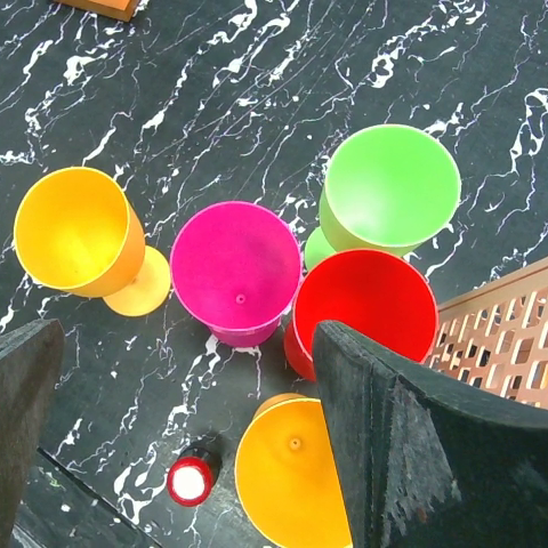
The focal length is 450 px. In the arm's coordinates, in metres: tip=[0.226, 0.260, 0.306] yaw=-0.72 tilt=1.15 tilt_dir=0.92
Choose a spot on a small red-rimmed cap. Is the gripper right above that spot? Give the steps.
Small red-rimmed cap: pixel (187, 468)
Spot straight below the gripper: (238, 375)
Offset right in the picture: about -0.036 m
Offset up in the picture: about -0.073 m
Picture right, in the arm's axes = (cos(yaw), sin(yaw)) = (cos(-0.72), sin(-0.72)) = (0.752, -0.659)
Picture up, in the arm's axes = (-sin(yaw), cos(yaw)) = (0.659, 0.752)
Move = offset right * picture right + offset up * picture up = -0.036 * (0.752, -0.659) + (-0.073) * (0.659, 0.752) = (-0.075, -0.031) m
Target = tip + move = (0.226, 0.260) + (-0.075, -0.031) = (0.151, 0.229) m
Length of the move = sqrt((-0.075)^2 + (-0.031)^2) = 0.081 m
Lined up (within 0.02 m)? 0.081 >= 0.02, so no
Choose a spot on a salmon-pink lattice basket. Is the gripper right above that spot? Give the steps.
Salmon-pink lattice basket: pixel (505, 333)
Spot straight below the gripper: (238, 375)
Offset right in the picture: about 0.162 m
Offset up in the picture: about 0.012 m
Picture right, in the arm's axes = (cos(yaw), sin(yaw)) = (cos(-0.72), sin(-0.72)) = (0.752, -0.659)
Picture up, in the arm's axes = (-sin(yaw), cos(yaw)) = (0.659, 0.752)
Move = offset right * picture right + offset up * picture up = 0.162 * (0.752, -0.659) + 0.012 * (0.659, 0.752) = (0.130, -0.098) m
Target = tip + move = (0.226, 0.260) + (0.130, -0.098) = (0.356, 0.162) m
Length of the move = sqrt(0.130^2 + (-0.098)^2) = 0.163 m
Lined up (within 0.02 m)? 0.163 >= 0.02, so no
